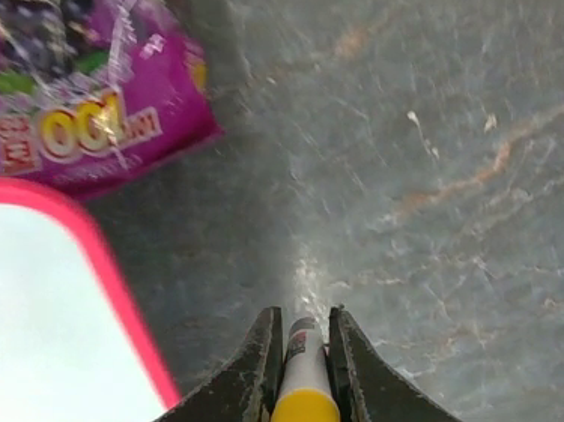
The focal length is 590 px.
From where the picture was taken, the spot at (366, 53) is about 0.350 metres away.
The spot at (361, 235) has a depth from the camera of 0.349 metres.
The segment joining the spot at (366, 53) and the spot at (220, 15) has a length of 0.087 metres.
